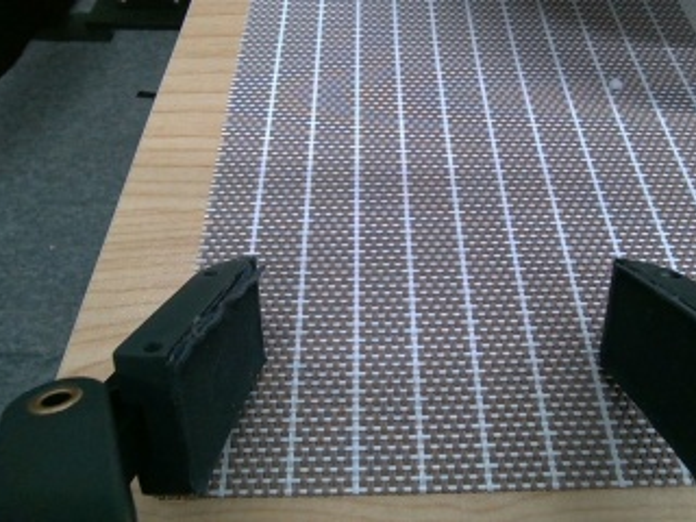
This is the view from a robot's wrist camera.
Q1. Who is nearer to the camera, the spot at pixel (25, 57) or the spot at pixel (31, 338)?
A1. the spot at pixel (31, 338)

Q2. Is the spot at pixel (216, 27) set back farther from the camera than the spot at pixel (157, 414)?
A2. yes

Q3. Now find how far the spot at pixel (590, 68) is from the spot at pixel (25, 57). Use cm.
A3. 140.6 centimetres

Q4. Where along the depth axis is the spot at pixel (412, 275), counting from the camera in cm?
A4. 11.1 centimetres

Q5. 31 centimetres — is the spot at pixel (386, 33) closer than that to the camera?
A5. yes

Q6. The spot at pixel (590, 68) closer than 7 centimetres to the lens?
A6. no

